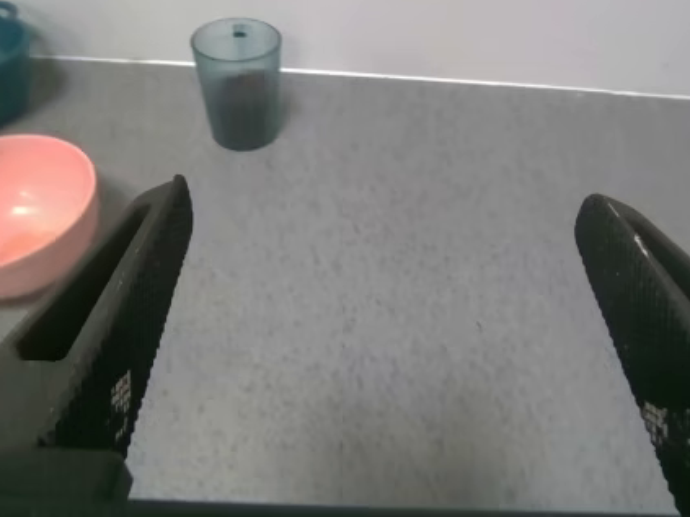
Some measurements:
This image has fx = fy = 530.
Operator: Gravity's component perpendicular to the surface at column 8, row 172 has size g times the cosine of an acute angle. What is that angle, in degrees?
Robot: 59
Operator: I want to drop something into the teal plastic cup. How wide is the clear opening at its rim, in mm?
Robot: 97
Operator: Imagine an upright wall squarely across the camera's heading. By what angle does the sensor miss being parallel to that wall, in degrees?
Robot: 49
